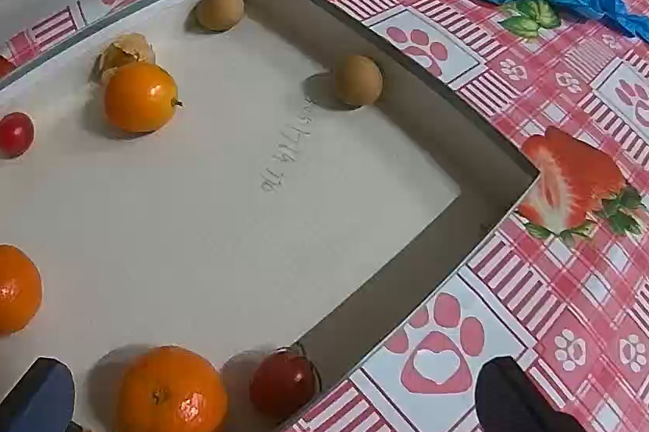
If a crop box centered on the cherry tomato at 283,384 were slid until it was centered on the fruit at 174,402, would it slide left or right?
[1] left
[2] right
1
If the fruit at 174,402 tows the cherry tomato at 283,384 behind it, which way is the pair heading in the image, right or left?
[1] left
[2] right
1
